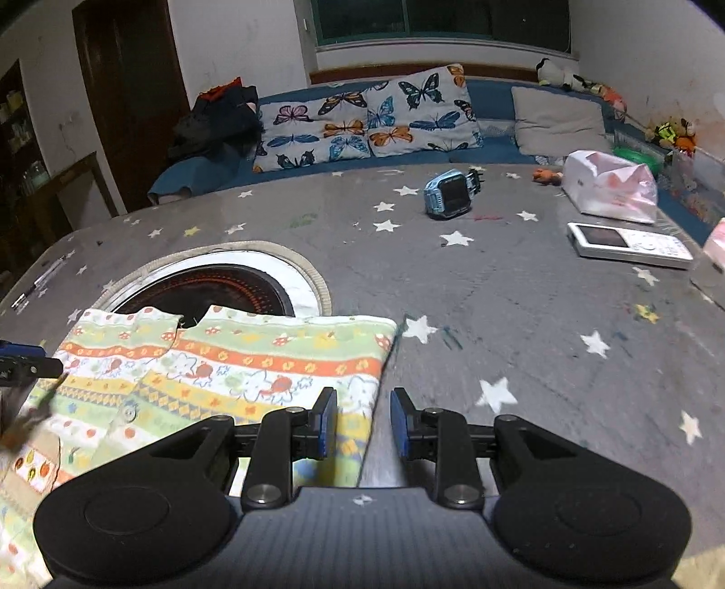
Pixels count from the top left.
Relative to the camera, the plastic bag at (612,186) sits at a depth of eleven inches.
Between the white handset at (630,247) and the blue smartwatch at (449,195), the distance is seven inches.
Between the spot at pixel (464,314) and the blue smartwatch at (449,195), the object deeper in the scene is the blue smartwatch at (449,195).
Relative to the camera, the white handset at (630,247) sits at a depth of nine inches.
